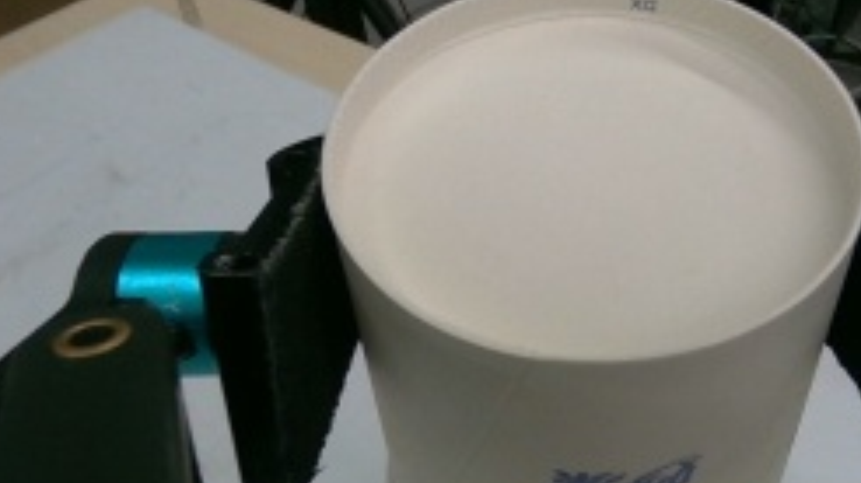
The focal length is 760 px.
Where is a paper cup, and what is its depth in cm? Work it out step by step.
Position in the image: (600, 155)
Edge pixels: (358, 309), (831, 309)
Apparent size = 831 - 358 = 473 px
Real size ≈ 5.2 cm
Distance from the camera = focal length × real size / apparent size = 760 × 5.2 / 473 = 8.4 cm
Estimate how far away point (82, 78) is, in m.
0.514
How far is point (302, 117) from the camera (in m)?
0.474
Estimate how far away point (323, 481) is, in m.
0.300
